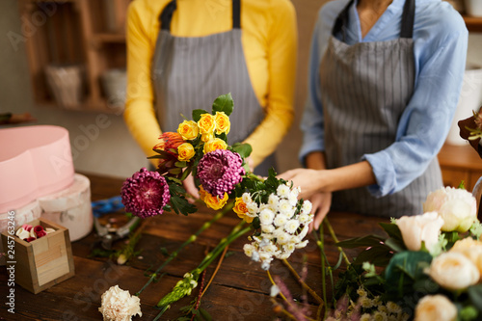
> i need the depth for the bunch of white blossoms
1) 1.113 m
2) 0.775 m
1
> How broad is the pink chrysanthemum at (145, 194)?
1) 0.119 m
2) 0.174 m
3) 0.256 m
4) 0.081 m
4
> For a two-finger grasp, how wide is the white rose at (453, 207)?
1) 0.048 m
2) 0.085 m
2
> teleop here, will the bunch of white blossoms fit between the pads at 0.06 m open?
1) No
2) Yes
1
